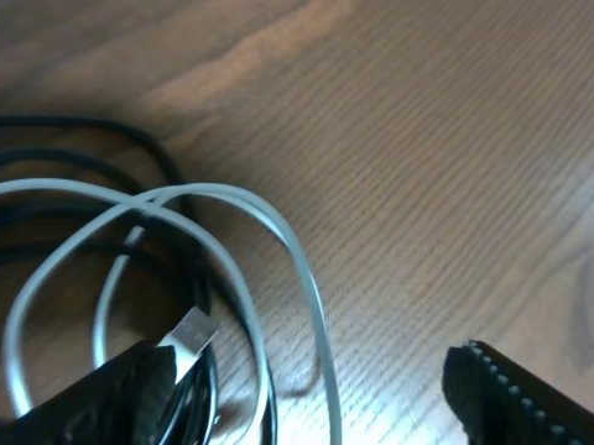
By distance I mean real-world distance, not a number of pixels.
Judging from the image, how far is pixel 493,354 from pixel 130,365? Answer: 7.5 cm
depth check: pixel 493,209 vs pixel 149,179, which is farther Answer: Pixel 493,209
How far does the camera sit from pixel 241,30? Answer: 17.8 cm
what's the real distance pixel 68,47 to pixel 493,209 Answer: 20.5 cm
